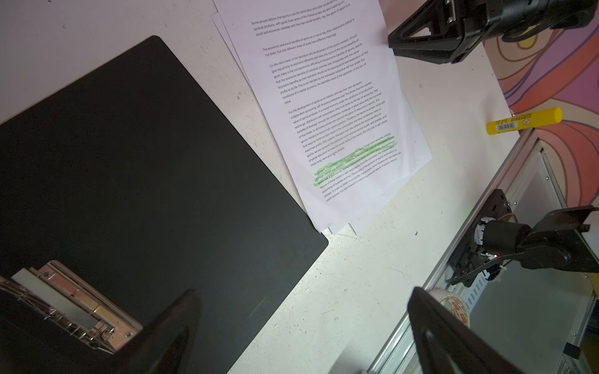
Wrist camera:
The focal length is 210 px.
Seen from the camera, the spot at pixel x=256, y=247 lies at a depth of 25.7 centimetres.
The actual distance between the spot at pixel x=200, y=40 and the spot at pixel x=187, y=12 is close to 3.0 centimetres.
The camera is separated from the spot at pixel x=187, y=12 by 23.2 centimetres.
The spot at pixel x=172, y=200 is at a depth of 22.4 centimetres.
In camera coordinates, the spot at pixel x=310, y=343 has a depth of 28.5 centimetres.
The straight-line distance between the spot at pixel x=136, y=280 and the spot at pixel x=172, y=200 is 8.1 centimetres.
